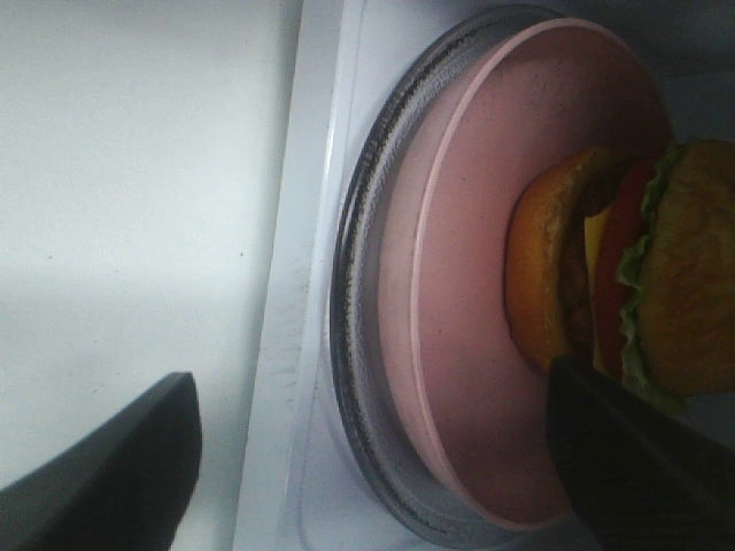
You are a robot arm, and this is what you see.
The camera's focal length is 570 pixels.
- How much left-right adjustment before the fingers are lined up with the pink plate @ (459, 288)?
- From here, 3.8 cm right.
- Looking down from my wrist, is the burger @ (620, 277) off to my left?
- no
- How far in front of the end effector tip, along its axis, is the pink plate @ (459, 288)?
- 10.2 cm more.
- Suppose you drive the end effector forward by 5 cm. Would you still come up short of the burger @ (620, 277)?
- yes
